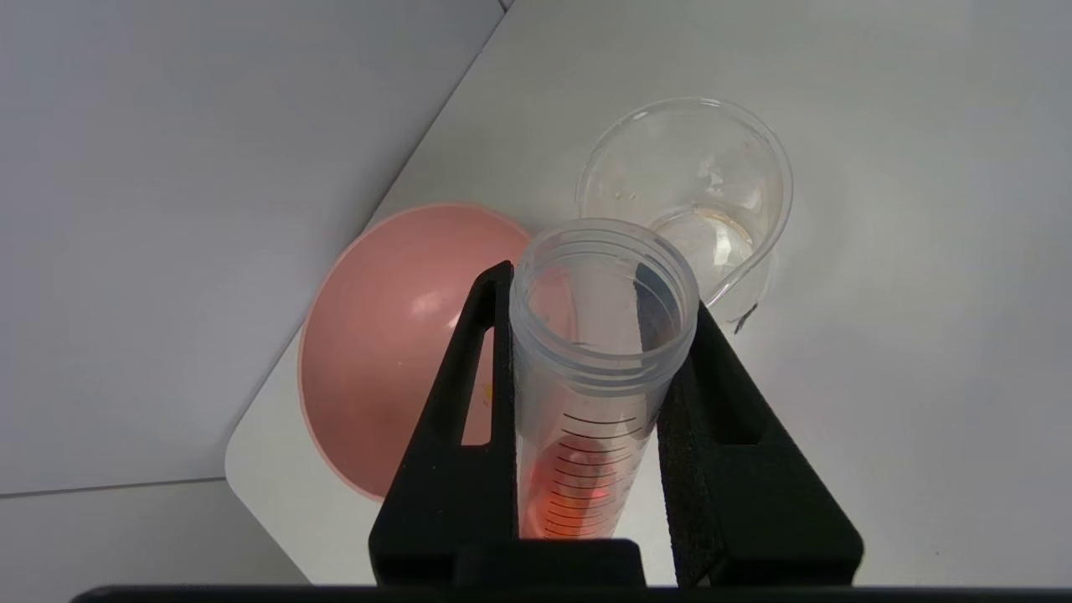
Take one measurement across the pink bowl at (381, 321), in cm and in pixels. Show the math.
True span ~ 14.2 cm
Edges: (320, 449), (458, 204)
Span in pixels = sqrt((458 - 320)**2 + (449 - 204)**2) = 281 px
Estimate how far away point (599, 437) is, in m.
0.102
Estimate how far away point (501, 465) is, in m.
0.075
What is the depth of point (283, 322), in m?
0.373
